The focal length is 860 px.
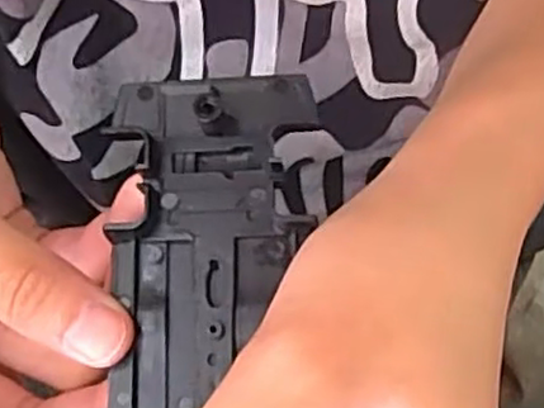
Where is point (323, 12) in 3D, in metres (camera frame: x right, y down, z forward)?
(0.020, -0.071, 0.330)

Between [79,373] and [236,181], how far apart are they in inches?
2.54

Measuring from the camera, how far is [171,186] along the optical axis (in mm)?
199

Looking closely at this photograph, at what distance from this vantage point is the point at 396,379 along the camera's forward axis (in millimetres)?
161

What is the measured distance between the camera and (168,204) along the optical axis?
0.20 meters

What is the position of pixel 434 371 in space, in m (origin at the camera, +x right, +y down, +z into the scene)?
(0.032, 0.033, 0.164)

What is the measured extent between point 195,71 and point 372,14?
78mm

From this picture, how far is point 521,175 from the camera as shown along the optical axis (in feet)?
0.63

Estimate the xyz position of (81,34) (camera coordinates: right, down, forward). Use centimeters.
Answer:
(-7.4, -6.5, 34.4)

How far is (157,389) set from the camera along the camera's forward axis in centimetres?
18.7

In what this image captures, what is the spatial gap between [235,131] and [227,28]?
0.15 metres

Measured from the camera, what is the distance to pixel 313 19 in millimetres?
335

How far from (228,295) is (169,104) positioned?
48 millimetres

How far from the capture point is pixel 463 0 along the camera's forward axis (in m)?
0.28

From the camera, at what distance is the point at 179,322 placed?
191 mm

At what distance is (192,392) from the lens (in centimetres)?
18.6

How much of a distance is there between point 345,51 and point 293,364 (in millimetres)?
206
